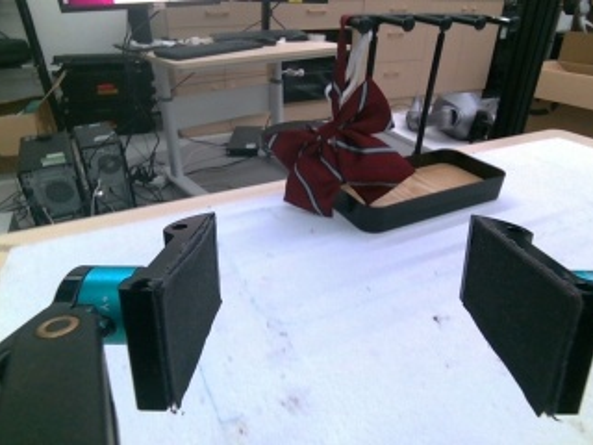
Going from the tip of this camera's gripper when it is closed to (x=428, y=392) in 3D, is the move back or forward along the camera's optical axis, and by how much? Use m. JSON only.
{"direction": "forward", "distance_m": 0.133}

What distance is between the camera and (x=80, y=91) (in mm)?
2436

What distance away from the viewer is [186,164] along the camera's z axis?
2.246 m

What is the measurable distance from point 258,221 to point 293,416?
22.7cm

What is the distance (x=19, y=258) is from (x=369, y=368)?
32.7cm

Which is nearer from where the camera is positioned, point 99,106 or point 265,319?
point 265,319

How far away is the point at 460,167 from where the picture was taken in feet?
1.704

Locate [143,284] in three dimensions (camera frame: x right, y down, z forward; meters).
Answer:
(-0.027, 0.011, 0.072)

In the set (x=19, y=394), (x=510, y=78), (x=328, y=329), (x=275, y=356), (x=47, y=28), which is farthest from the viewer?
(x=47, y=28)

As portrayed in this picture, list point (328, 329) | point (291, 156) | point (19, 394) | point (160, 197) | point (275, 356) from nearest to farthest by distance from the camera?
1. point (19, 394)
2. point (275, 356)
3. point (328, 329)
4. point (291, 156)
5. point (160, 197)

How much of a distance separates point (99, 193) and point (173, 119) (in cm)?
50.7

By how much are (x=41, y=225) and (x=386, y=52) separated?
252.8 centimetres

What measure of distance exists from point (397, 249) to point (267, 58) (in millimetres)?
1295

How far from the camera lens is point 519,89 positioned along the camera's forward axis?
1465mm

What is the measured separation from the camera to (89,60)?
237.9 centimetres

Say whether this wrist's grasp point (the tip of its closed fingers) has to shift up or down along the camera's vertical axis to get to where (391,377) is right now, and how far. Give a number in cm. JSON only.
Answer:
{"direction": "down", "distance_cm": 9.2}

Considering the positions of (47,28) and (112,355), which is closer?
(112,355)

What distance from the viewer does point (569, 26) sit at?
2.878m

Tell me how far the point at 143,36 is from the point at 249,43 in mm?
427

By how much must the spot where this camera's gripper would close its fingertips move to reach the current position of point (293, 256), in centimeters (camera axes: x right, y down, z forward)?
(-1.4, 2.4, 25.7)

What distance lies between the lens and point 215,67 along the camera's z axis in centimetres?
138.1

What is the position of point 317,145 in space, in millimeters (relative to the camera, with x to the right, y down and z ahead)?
(22, -78, 409)

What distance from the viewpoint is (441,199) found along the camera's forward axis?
0.425 m

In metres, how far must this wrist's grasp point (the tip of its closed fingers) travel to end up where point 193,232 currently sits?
0.041

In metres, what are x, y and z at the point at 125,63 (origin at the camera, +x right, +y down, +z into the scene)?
(-1.026, -0.950, 2.415)

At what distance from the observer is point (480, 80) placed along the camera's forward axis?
3393mm

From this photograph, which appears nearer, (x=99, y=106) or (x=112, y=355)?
(x=112, y=355)
